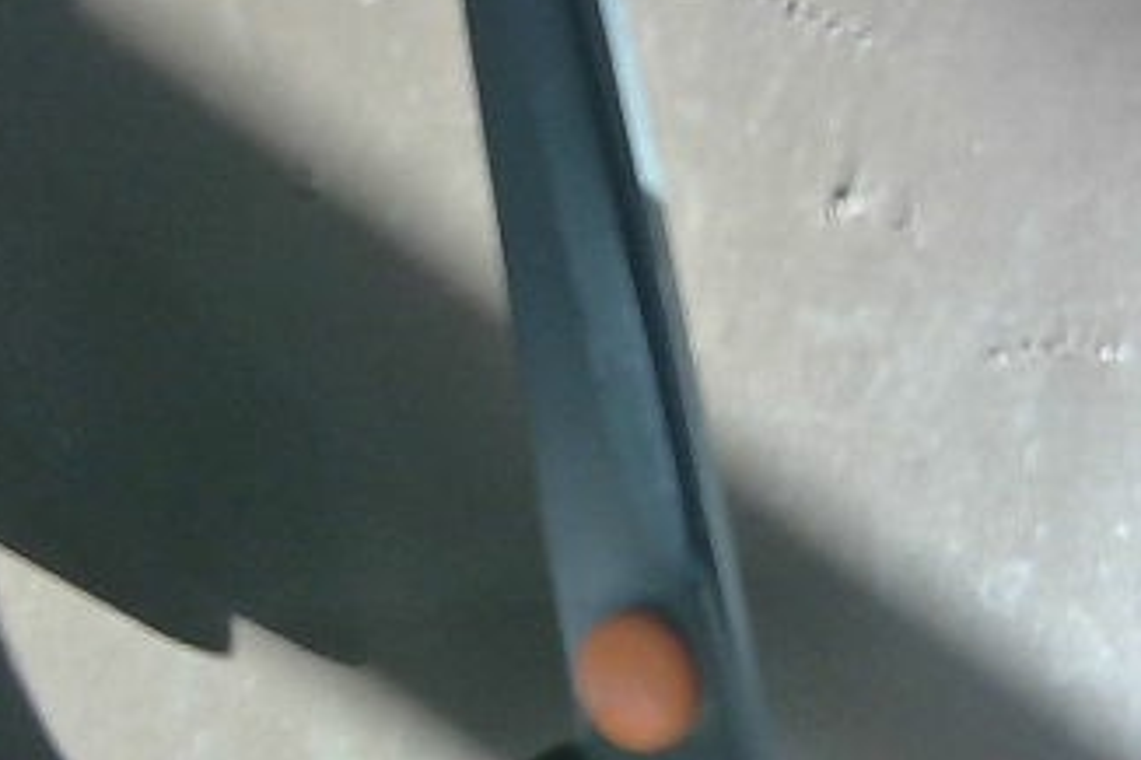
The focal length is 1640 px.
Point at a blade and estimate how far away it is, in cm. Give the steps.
Location: (631, 502)
Opposite edges: (510, 285), (668, 253)
Size in the image = √((668 − 510)² + (285 − 253)²) = 161 px
Actual size ≈ 1.1 cm
Distance from the camera = focal length × actual size ÷ size in the image = 1640 × 1.1 ÷ 161 = 11.2 cm
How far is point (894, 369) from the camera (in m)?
0.138
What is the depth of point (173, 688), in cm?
14.5
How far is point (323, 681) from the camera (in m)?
0.144
